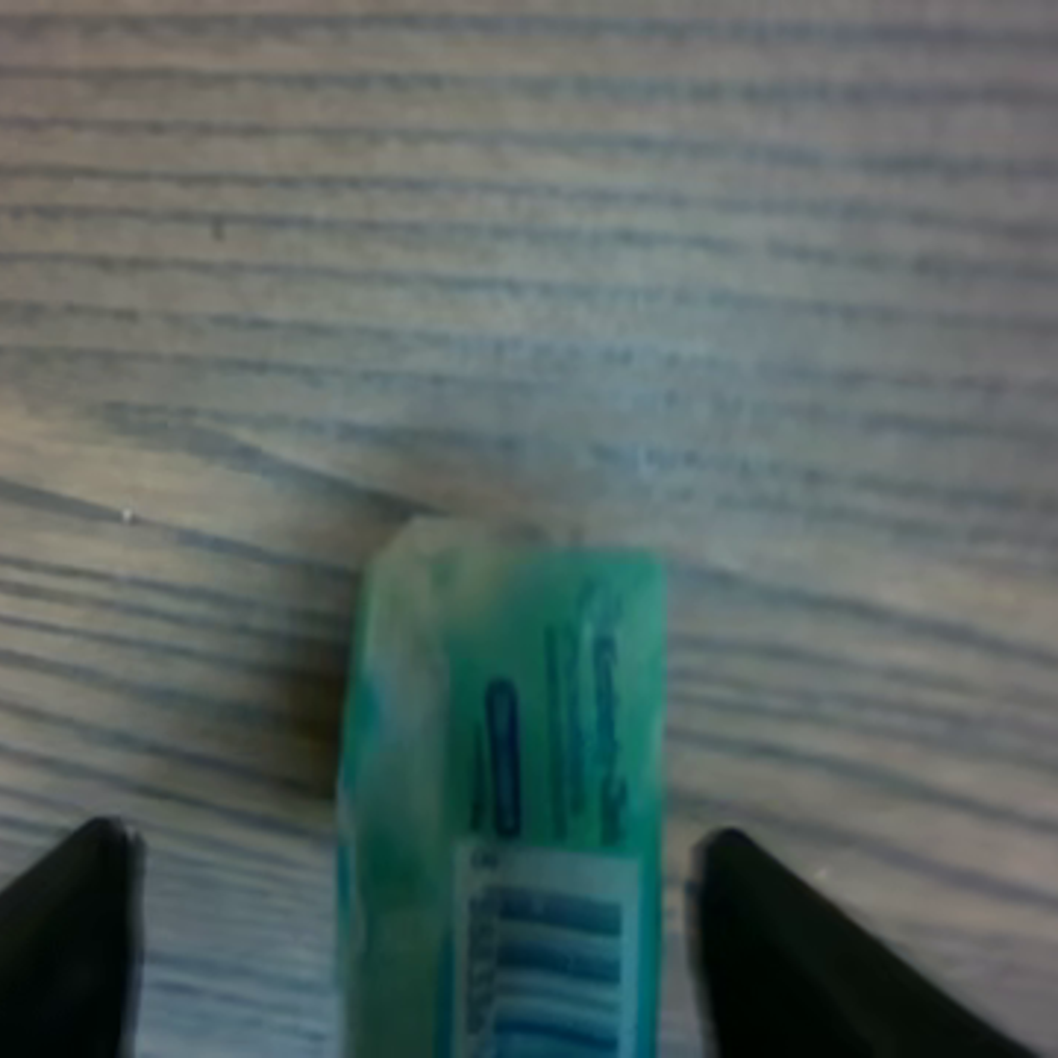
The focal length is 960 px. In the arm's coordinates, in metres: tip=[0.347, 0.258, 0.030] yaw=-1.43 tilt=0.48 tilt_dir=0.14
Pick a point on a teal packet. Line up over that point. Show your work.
Teal packet: pixel (504, 695)
Going straight down, the gripper lands at: (438, 874)
Gap right in the picture ~ 0.006 m
Gap up in the picture ~ 0.019 m
Picture right, in the arm's axes = (cos(yaw), sin(yaw)) = (cos(-1.43), sin(-1.43)) = (0.140, -0.990)
Picture up, in the arm's axes = (-sin(yaw), cos(yaw)) = (0.990, 0.140)
Move = gap right * picture right + gap up * picture up = 0.006 * (0.140, -0.990) + 0.019 * (0.990, 0.140) = (0.020, -0.003) m
Target = tip + move = (0.347, 0.258) + (0.020, -0.003) = (0.367, 0.255) m
Distance to move = sqrt(0.020**2 + (-0.003)**2) = 0.02022 m
Lined up to begin with (within 0.02 m)? 0.02022 >= 0.02, so no
